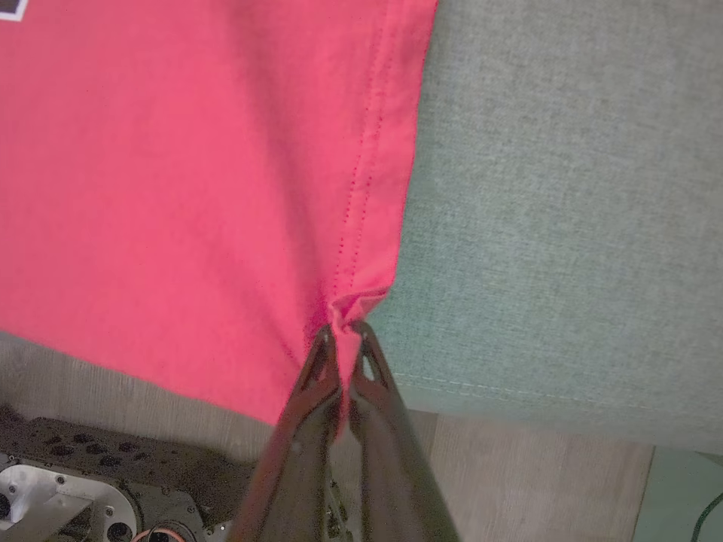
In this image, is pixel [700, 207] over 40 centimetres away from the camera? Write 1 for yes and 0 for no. 0
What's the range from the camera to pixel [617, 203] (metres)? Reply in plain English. Relative to the camera, pixel [617, 203] sits at a depth of 0.149 metres.
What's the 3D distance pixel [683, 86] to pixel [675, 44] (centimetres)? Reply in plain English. Taking depth into account, pixel [683, 86] and pixel [675, 44] are 1.6 centimetres apart.
